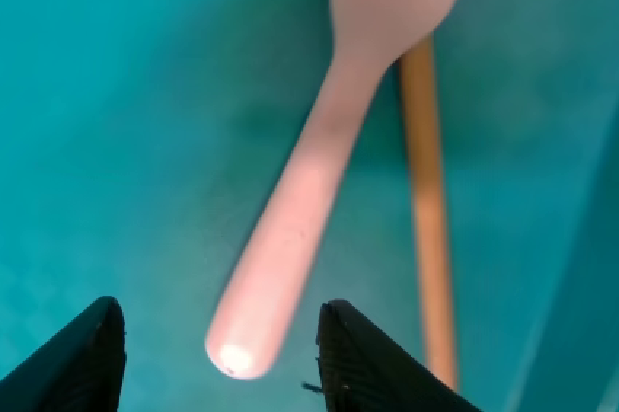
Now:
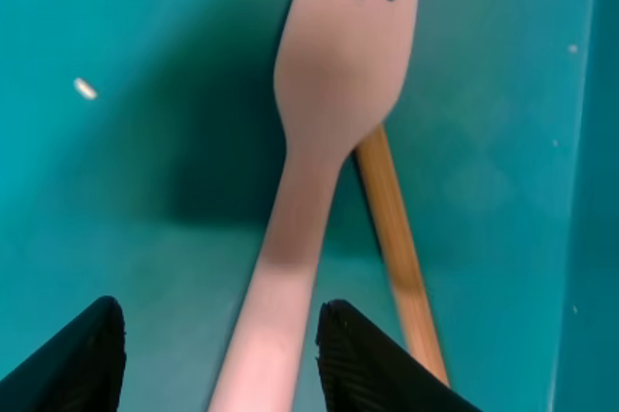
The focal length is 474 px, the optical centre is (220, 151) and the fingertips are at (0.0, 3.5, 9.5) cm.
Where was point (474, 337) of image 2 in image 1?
[481, 250]
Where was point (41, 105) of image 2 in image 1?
out of view
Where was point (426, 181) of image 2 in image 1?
[463, 99]
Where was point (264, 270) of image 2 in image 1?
[295, 161]
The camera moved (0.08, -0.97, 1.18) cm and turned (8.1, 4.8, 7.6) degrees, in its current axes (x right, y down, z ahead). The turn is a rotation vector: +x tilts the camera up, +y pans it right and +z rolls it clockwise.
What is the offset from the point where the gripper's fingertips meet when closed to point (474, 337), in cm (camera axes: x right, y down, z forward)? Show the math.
In image 1: (481, 250)
Lens distortion: small
Corrected for the turn = (481, 250) rotated by (-8.1, -4.8, -7.6) degrees = (454, 283)
Shift in y = 283 − 337 = -54 px
Pixels from centre = 283 − 151 = 132 px
Depth = (focal length × move down − pixels from centre × move ahead) ÷ shift = (474 × (-0.97) − 132 × 1.18) ÷ (-54) = (-459.78 − 155.76) ÷ (-54) = -615.54 ÷ (-54) = 11.4 cm
Right of the camera = (x − centre x) × depth ÷ focal length = (474 − 220) × 11.4 ÷ 474 = 6.1 cm
Down from the camera = (y − centre y) × depth ÷ focal length = (337 − 151) × 11.4 ÷ 474 = 4.5 cm
Offset = (right, down, depth) − fingertips = (6.1, 4.5, 11.4) − (0.0, 3.5, 9.5) = (6.1, 1.0, 1.9) cm
Between the fingers? no
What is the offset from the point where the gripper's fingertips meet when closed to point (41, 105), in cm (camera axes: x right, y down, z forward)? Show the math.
In image 1: out of view, so can't triangulate
Depth by eye ≈ 12.4 cm
Right of the camera = (x − centre x) × depth ÷ focal length = (41 − 220) × 12.4 ÷ 474 = -4.7 cm
Down from the camera = (y − centre y) × depth ÷ focal length = (105 − 151) × 12.4 ÷ 474 = -1.2 cm
Offset = (right, down, depth) − fingertips = (-4.7, -1.2, 12.4) − (0.0, 3.5, 9.5) = (-4.7, -4.7, 2.9) cm
Between the fingers? no
